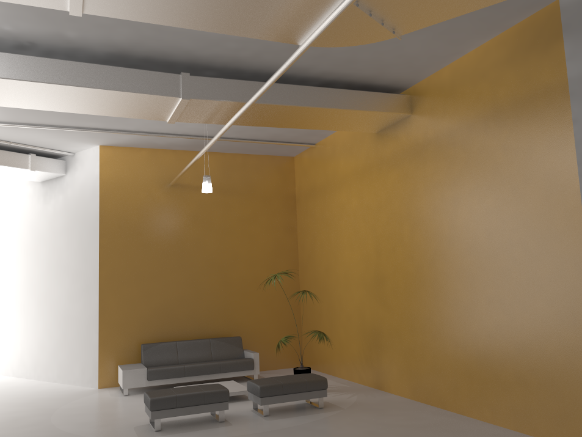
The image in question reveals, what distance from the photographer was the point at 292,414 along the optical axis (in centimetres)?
727

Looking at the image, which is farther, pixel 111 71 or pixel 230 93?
pixel 230 93

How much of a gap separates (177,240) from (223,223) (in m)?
1.01

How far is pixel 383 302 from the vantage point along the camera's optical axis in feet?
28.0

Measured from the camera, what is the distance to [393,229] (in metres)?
8.27

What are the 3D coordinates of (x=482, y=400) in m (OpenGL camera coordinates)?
(2.29, -2.18, -6.49)

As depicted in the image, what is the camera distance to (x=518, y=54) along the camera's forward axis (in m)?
6.00

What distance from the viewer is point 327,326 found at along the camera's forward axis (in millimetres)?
10352

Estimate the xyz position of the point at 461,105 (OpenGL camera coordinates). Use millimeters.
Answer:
(2175, 1437, -6857)

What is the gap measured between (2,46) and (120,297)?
17.4ft

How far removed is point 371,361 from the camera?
8.84 metres

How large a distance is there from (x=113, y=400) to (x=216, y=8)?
6.61 meters

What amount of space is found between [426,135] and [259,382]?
410cm

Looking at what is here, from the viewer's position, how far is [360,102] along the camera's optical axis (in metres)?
7.54

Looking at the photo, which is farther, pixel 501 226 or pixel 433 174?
pixel 433 174

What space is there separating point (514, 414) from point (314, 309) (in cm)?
525

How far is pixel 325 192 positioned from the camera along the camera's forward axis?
10467 millimetres

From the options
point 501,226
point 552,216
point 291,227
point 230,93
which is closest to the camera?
point 552,216

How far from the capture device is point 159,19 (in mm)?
4834

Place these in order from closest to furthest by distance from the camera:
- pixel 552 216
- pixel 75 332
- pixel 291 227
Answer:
pixel 552 216
pixel 75 332
pixel 291 227

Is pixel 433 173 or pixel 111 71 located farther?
pixel 433 173

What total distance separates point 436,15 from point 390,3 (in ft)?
1.76

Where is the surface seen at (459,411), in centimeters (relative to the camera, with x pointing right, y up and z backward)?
(214, -244, -686)
